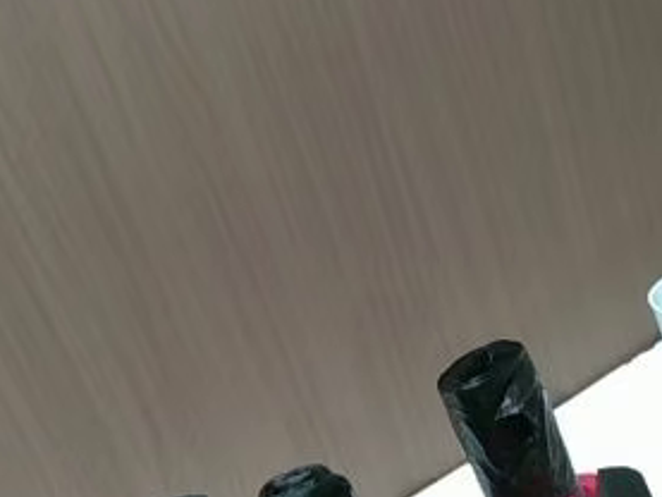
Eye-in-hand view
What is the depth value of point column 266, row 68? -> 553 mm.
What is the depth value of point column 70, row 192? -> 520 mm.
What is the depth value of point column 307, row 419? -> 601 mm.
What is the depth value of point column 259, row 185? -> 563 mm.
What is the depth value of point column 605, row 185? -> 670 mm.
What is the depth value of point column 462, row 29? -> 601 mm.
